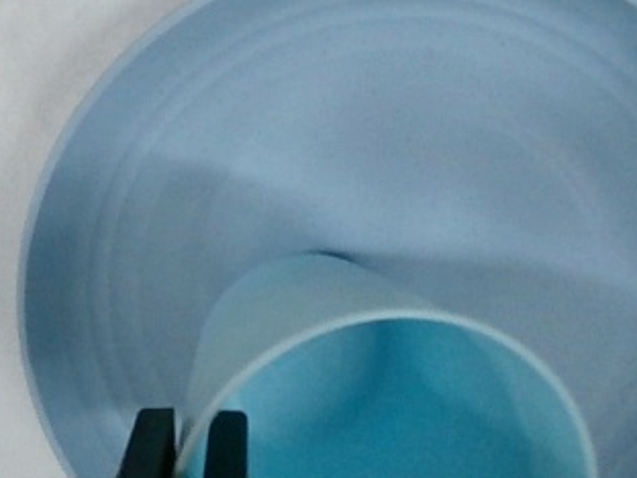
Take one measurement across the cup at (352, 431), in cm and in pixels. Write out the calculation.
Actual size: about 7.4 cm
Edge pixels: (184, 432), (584, 430)
Size in pixels = sqrt((584 - 184)^2 + (432 - 430)^2) = 400 px
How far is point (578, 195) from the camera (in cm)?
20.6
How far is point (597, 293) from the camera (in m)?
0.21
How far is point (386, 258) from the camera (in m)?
0.21
